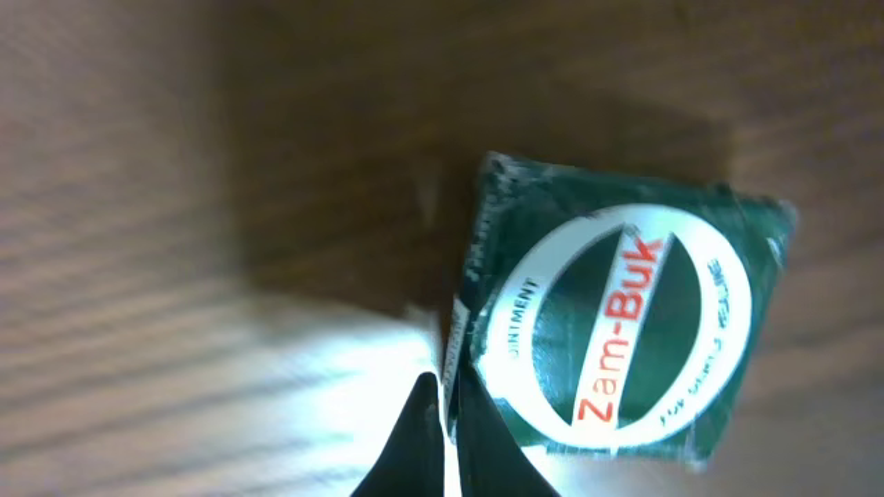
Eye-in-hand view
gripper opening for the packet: 6.0 cm.
